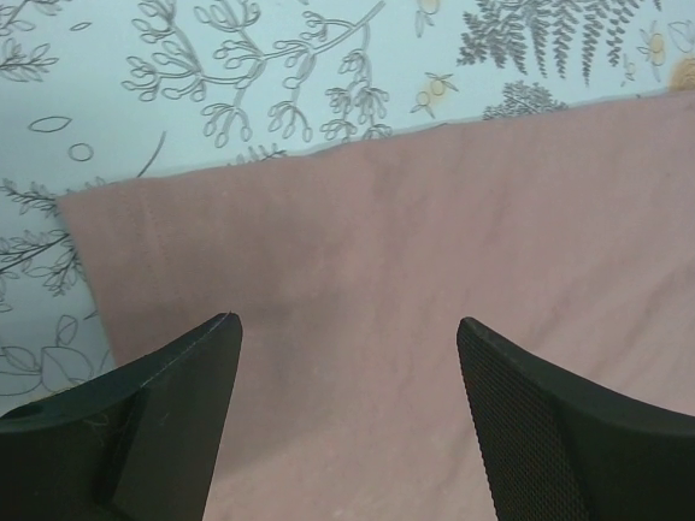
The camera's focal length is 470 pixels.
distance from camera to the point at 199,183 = 167mm
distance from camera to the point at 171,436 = 95mm
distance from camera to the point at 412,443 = 230mm
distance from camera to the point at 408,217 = 207mm
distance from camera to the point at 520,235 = 238mm
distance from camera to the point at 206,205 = 170mm
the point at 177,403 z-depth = 99mm
